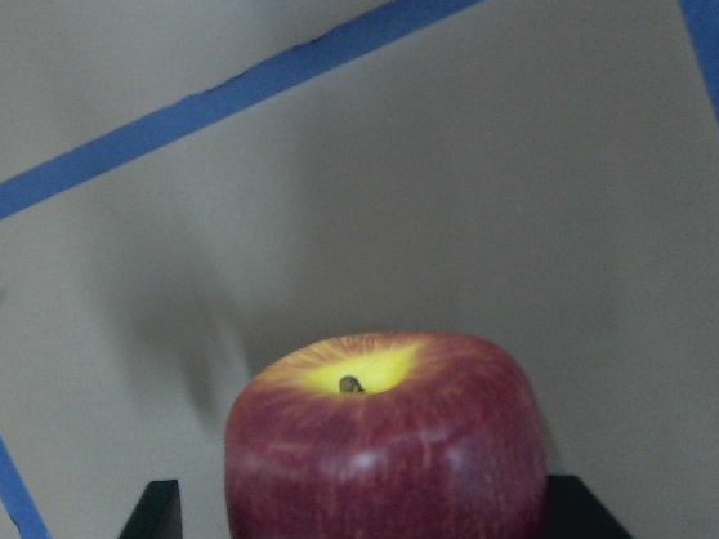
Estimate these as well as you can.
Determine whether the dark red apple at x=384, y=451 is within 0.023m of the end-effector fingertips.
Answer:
no
